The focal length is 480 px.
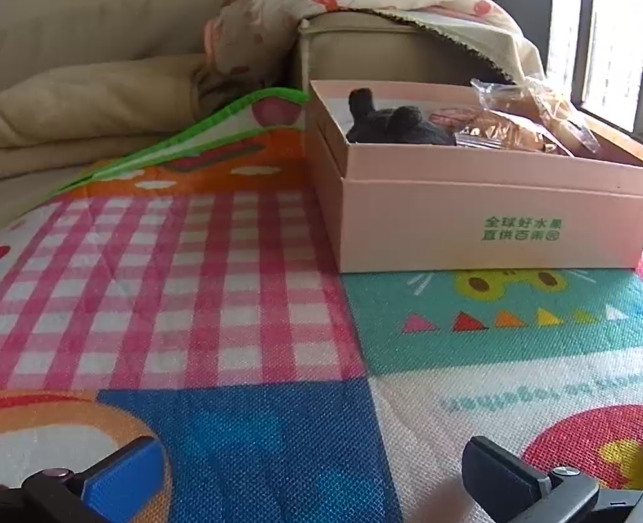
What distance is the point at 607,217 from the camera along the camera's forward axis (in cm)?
24.6

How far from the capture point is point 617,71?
2.433 m

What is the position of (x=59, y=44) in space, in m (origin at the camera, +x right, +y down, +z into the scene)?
(-0.569, -0.503, 0.883)

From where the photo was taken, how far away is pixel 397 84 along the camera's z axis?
13.96 inches

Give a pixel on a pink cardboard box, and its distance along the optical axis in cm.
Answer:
(493,218), 23.9 cm

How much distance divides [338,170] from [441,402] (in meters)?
0.124

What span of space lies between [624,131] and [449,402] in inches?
116.31

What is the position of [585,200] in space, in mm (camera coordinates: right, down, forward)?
(146, -38, 239)

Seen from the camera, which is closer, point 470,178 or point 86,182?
point 470,178

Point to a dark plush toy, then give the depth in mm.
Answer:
(397, 124), 257 mm

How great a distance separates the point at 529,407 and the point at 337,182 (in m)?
0.139

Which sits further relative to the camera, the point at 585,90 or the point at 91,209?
the point at 585,90

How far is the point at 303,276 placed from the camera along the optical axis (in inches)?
9.83

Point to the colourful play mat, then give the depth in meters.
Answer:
[241,314], 0.219 meters

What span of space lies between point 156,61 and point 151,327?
2.146 ft

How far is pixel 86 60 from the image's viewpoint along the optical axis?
2.954ft

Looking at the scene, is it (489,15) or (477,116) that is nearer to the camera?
(477,116)

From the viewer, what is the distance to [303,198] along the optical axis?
1.111 ft

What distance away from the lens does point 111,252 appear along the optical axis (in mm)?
267

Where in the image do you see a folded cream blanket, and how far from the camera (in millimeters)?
(62, 120), 584 millimeters

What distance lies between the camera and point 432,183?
226mm
